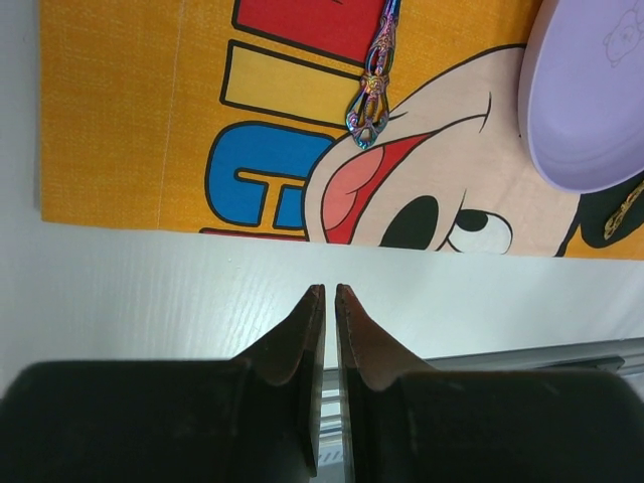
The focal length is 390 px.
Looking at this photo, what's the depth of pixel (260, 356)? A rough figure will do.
80 mm

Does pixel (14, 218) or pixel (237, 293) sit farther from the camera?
Pixel (237, 293)

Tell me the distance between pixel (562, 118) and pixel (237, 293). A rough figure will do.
244 mm

